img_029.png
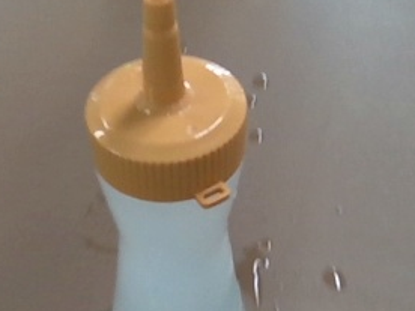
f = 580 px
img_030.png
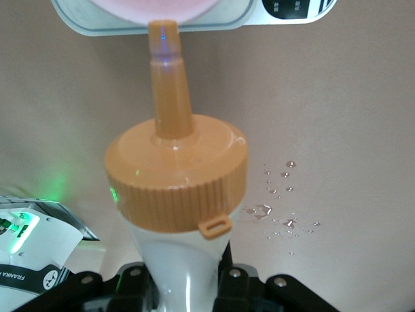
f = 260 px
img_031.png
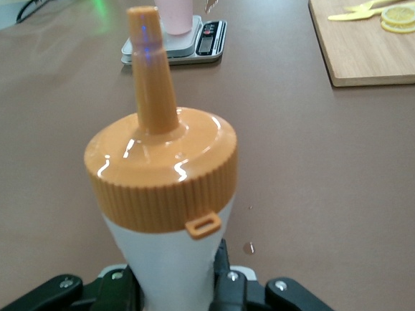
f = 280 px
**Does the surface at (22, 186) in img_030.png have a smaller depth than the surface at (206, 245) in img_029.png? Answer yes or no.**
No

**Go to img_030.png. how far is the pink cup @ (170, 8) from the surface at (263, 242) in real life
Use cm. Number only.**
46.9

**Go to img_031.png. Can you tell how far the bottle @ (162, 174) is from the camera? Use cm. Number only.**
7.6

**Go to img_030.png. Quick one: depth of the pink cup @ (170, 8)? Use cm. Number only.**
18.0

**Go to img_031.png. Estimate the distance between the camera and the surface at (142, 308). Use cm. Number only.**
12.8

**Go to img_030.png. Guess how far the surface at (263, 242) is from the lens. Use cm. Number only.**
53.2

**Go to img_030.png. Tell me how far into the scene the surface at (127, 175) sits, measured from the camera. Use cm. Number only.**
8.8

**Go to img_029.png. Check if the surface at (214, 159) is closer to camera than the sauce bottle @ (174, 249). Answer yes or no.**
Yes

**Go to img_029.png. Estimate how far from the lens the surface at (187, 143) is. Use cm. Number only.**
17.3

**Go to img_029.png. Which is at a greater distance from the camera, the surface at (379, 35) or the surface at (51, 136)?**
surface at (379, 35)

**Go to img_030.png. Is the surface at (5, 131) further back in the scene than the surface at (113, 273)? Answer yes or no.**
No

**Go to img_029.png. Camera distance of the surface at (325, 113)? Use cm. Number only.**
42.1

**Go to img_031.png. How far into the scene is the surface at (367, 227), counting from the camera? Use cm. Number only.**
28.1

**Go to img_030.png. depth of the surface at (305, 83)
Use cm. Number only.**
24.7

